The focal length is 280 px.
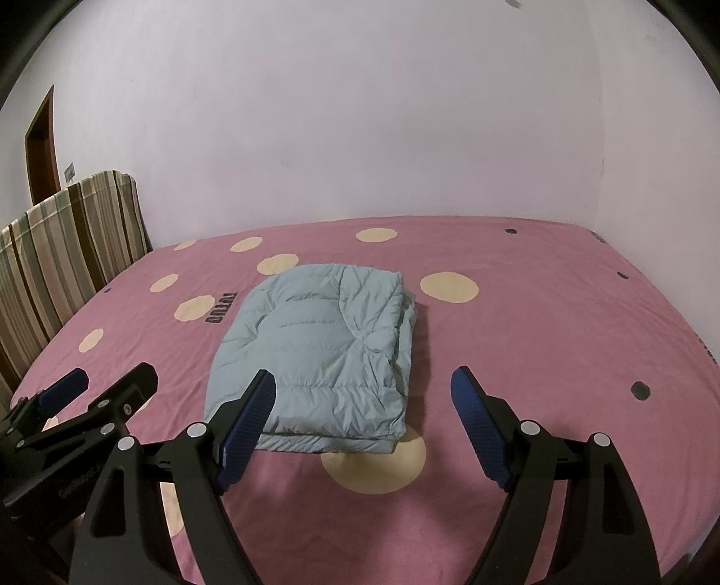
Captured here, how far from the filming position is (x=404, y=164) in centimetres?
74.9

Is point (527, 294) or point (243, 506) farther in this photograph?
point (527, 294)

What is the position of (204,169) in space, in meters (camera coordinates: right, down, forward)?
(-0.588, -0.490, 0.789)

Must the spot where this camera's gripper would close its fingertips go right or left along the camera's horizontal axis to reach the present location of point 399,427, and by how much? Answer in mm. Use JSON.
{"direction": "right", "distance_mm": 30}

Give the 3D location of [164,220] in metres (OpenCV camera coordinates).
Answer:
(-0.872, -0.361, 0.913)

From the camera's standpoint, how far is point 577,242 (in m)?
0.634

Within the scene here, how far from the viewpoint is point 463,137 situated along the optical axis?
67.2 cm

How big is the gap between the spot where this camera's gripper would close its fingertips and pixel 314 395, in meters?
0.120

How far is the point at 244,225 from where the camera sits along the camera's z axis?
2.977 ft

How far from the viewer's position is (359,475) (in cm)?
22.6

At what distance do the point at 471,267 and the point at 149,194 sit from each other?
49.72 inches

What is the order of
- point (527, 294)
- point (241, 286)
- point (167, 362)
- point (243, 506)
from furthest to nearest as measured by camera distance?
point (241, 286) → point (527, 294) → point (167, 362) → point (243, 506)

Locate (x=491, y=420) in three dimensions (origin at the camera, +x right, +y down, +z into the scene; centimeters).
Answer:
(4.2, 3.9, 7.9)

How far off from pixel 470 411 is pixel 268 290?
13.86 inches

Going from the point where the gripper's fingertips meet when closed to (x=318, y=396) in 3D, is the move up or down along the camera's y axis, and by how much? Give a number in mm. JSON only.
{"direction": "down", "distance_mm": 45}

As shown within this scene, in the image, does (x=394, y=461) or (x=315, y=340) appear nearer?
(x=394, y=461)

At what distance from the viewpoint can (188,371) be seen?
0.359 meters

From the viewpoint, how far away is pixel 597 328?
0.348m

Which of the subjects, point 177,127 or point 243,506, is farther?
point 177,127

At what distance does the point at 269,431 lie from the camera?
22.9 centimetres

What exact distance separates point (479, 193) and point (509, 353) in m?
0.617

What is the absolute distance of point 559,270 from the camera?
0.510 metres

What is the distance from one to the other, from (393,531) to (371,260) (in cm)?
51.7

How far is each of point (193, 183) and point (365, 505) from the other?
1.105 m

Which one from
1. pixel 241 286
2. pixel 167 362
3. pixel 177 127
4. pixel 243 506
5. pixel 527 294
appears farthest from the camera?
pixel 177 127

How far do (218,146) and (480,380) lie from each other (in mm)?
1012

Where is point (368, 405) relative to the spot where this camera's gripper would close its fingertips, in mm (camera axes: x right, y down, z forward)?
(2, 53, 101)
